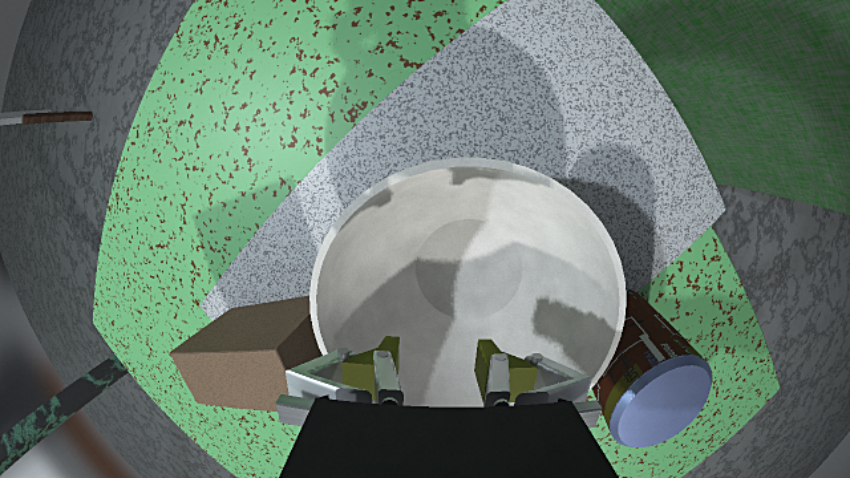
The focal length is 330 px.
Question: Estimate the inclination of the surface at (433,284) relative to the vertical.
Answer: 90°.

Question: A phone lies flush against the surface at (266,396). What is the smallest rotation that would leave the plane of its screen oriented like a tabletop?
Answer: 0°.

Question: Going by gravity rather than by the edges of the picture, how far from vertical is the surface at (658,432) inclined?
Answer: 90°.

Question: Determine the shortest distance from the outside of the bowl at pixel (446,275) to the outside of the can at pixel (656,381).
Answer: 0.012 m.

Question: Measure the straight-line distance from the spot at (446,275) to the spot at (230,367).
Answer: 0.175 m.

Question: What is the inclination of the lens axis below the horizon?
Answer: 74°.

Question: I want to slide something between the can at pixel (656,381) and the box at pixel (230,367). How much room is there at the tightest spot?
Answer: 0.191 m.

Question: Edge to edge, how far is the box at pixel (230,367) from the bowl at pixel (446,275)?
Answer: 0.031 m.

